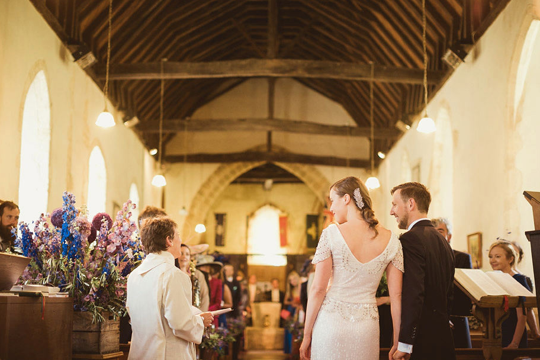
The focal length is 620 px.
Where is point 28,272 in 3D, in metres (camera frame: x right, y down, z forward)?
(-1.15, 0.44, 2.96)

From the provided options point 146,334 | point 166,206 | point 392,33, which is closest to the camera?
point 146,334

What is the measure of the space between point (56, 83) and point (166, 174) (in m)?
8.29

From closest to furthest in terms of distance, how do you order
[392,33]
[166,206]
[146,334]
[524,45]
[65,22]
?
1. [146,334]
2. [524,45]
3. [65,22]
4. [392,33]
5. [166,206]

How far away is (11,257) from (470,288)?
2.37 metres

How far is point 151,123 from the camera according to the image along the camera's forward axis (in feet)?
40.0

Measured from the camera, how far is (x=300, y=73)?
363 inches

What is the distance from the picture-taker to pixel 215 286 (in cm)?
656

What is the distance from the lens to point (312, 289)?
2.82 meters

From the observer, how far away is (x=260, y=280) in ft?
59.4

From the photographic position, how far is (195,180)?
16.0m

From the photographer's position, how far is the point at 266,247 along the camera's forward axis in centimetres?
1931

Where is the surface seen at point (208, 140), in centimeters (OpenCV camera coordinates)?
(-159, -103, 1590)

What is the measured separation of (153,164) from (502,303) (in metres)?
11.9

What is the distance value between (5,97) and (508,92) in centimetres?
513

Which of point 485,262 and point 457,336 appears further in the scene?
point 485,262

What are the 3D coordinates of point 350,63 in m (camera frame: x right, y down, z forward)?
(1.21, -1.76, 9.34)

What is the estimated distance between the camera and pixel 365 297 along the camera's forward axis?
280 centimetres

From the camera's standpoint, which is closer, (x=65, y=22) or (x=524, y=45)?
(x=524, y=45)

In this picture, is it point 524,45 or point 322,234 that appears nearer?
point 322,234

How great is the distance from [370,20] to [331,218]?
5.54 meters

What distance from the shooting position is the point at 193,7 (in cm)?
1059

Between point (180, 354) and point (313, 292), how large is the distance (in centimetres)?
65
